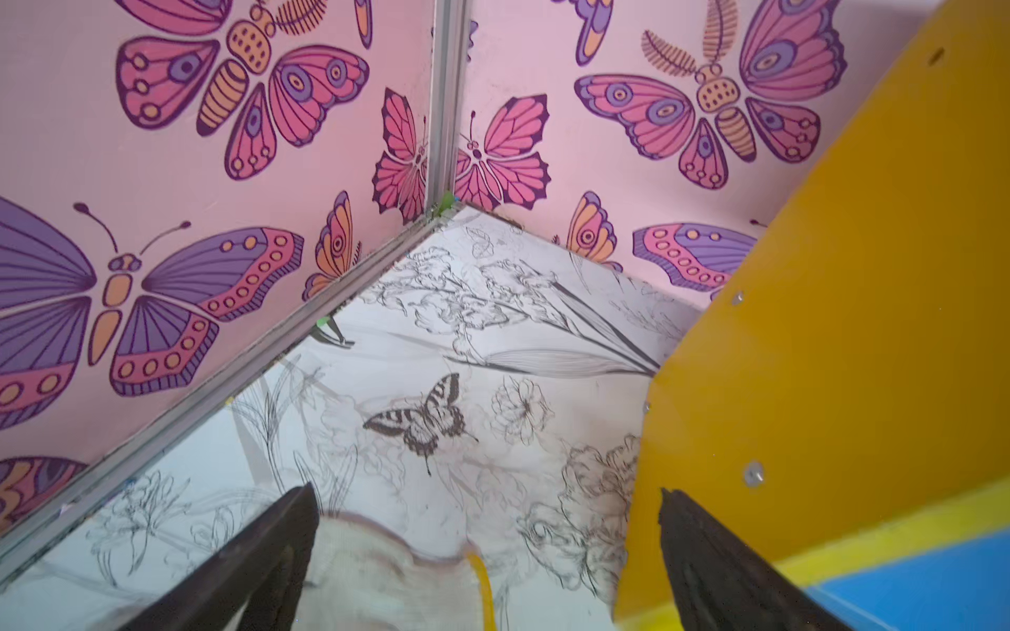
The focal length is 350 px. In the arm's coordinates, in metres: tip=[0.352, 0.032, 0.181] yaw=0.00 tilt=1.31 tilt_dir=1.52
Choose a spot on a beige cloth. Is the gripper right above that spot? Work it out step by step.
Beige cloth: at (383, 573)
Going straight down, the gripper lands at: (437, 628)
Error right in the picture: about -0.036 m
Error up in the picture: about 0.022 m
Picture right, in the arm's axes = (cos(yaw), sin(yaw)) = (cos(0.00), sin(0.00)) = (1.000, 0.000)
Picture up, in the arm's axes = (-sin(yaw), cos(yaw)) = (0.000, 1.000)
Move = error right * picture right + error up * picture up = -0.036 * (1.000, 0.000) + 0.022 * (0.000, 1.000) = (-0.036, 0.022) m
Target = tip + move = (0.352, 0.032) + (-0.036, 0.022) = (0.316, 0.054) m
Distance to move = sqrt((-0.036)^2 + 0.022^2) = 0.042 m
Lined up (within 0.02 m)? 0.042 >= 0.02, so no
